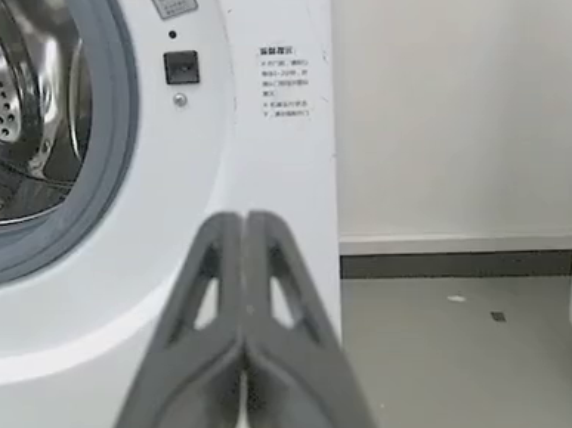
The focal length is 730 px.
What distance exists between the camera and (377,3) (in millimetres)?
934

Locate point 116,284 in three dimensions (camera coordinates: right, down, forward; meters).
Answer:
(-0.130, 0.053, 0.550)

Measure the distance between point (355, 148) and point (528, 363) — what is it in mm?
355

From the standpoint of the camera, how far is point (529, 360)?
0.940 meters

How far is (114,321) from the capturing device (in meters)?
0.562

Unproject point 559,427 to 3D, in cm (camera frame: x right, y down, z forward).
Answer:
(30.1, 23.6, 83.5)

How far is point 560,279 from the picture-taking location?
1.092 meters

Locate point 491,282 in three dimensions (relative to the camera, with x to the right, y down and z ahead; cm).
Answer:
(30.0, 10.0, 109.9)

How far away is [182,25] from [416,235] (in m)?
0.683

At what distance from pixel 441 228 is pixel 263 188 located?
0.628m

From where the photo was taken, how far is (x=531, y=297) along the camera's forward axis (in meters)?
1.057

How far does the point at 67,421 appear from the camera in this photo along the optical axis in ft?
1.949

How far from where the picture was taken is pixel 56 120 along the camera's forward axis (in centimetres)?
88.2

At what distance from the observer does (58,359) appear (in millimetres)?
572

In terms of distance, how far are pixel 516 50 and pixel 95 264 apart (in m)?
0.647

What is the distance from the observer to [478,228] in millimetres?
1065
